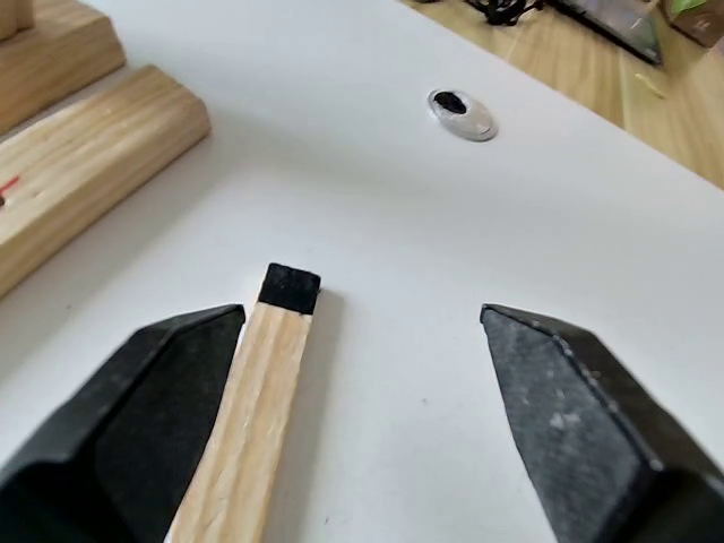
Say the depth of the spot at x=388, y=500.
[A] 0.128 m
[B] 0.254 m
A

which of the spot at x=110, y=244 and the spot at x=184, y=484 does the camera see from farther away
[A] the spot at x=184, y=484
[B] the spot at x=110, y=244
B

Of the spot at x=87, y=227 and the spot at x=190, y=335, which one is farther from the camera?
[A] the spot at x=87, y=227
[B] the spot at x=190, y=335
A

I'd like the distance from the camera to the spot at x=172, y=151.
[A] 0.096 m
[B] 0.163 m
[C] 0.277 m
B

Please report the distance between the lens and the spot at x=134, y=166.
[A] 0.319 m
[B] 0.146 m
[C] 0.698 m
B

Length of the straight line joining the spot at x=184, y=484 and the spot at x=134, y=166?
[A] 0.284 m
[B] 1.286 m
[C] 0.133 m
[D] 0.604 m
C

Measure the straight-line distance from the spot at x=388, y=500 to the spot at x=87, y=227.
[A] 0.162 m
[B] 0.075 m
A

